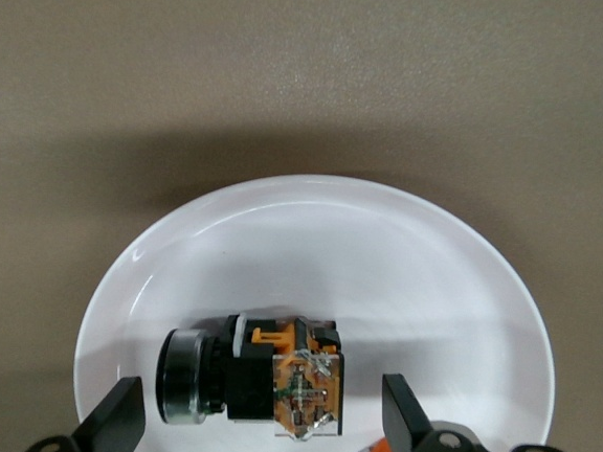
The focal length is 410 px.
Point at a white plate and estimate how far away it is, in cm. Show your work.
Position in the image: (427, 306)
Endpoints: (81, 330), (544, 330)
Size in the image = 544 - 81 = 463 px
Actual size ≈ 17.5 cm
Depth = focal length * actual size / size in the image = 410 * 17.5 / 463 = 15.5 cm
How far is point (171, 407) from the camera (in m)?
0.144
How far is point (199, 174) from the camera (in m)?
0.156
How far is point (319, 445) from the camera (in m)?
0.182
